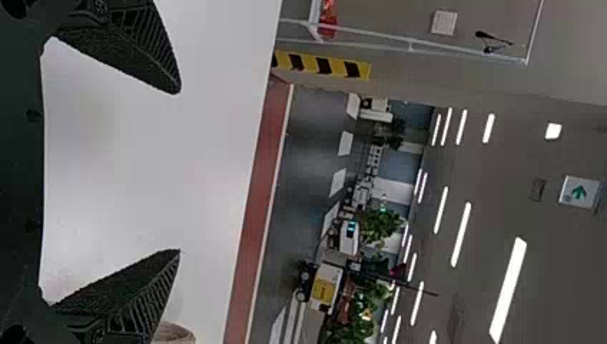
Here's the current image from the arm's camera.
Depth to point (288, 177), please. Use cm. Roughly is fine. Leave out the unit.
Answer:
371
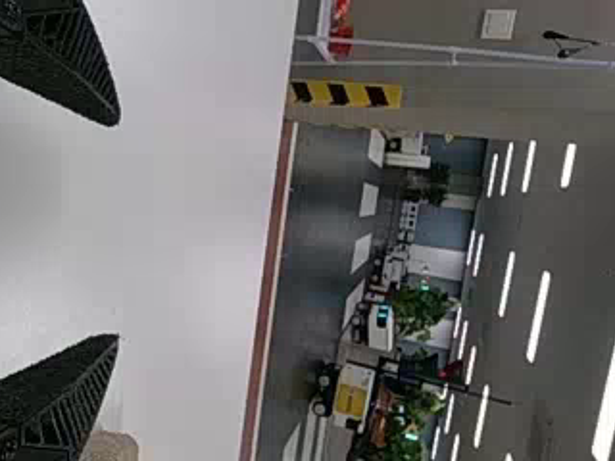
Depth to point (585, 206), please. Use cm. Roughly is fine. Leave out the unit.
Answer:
497
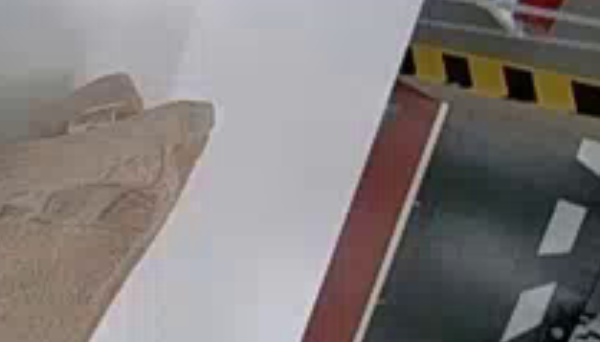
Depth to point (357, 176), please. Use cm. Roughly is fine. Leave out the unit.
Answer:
52
